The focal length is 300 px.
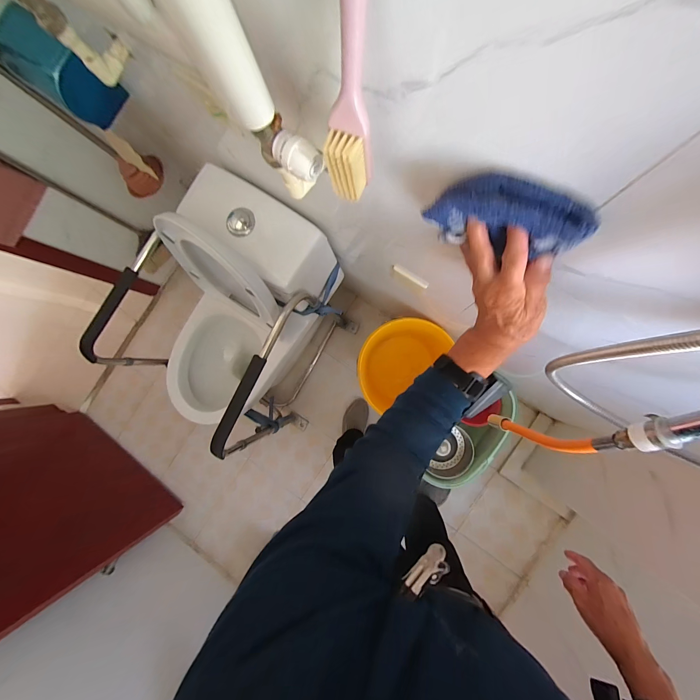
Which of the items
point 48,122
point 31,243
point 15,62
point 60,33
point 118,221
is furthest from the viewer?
point 118,221

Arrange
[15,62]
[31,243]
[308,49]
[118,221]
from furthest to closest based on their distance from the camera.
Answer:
1. [118,221]
2. [31,243]
3. [15,62]
4. [308,49]

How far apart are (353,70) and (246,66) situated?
10.8cm

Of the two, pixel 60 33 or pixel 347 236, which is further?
pixel 347 236

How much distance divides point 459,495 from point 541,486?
301 mm

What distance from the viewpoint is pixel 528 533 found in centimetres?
113.8

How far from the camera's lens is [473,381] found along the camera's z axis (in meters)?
0.365

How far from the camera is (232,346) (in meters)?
1.112

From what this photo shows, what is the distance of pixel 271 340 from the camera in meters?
0.688

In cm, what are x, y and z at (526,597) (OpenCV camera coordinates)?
(65.0, 91.3, 108.6)

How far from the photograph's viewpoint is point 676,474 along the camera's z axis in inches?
24.79

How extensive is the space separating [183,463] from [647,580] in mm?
1627

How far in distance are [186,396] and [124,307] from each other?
1.833 ft

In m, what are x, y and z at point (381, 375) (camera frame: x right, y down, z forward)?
(0.121, 0.097, 1.120)

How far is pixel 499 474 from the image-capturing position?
1.179 m

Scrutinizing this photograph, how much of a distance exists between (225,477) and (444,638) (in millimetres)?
1291

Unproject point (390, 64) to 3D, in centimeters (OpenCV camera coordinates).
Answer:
(3.1, -21.7, 22.4)

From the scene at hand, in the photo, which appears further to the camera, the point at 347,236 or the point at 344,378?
the point at 344,378

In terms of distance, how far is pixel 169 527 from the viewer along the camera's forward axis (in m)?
1.205

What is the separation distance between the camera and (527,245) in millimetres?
282

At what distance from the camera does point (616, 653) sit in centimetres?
38.3

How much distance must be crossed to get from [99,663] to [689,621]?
1730 millimetres

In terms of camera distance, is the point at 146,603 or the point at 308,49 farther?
the point at 146,603
